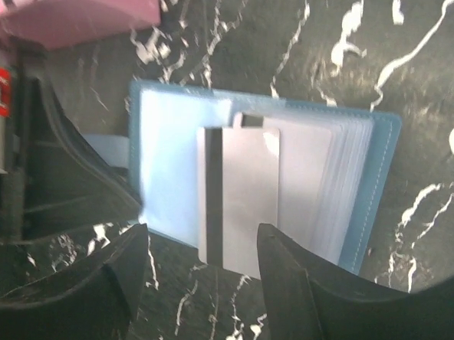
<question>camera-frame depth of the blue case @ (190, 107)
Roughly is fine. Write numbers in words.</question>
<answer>twenty centimetres</answer>
